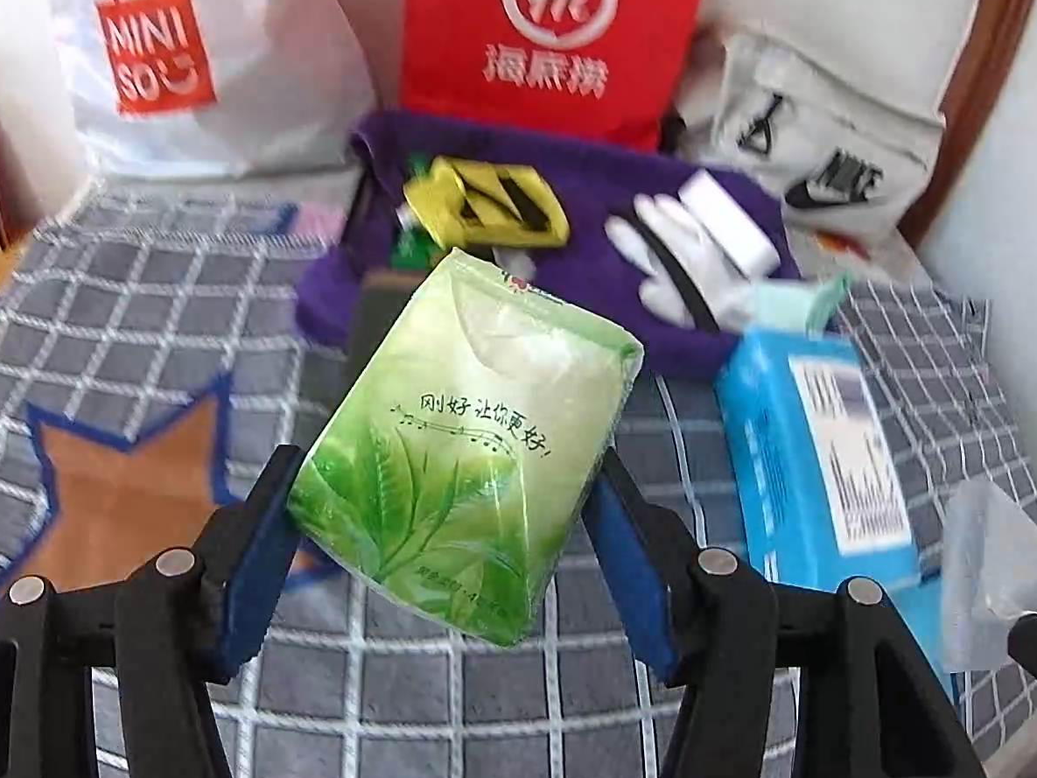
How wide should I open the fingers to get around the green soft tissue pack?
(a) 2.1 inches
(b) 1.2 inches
(a)
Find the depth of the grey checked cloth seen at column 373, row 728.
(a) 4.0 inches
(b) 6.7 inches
(b)
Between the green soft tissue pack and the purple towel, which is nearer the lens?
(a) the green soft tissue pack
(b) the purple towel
(a)
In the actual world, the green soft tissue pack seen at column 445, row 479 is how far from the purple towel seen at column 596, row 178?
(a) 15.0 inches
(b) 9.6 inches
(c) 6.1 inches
(a)
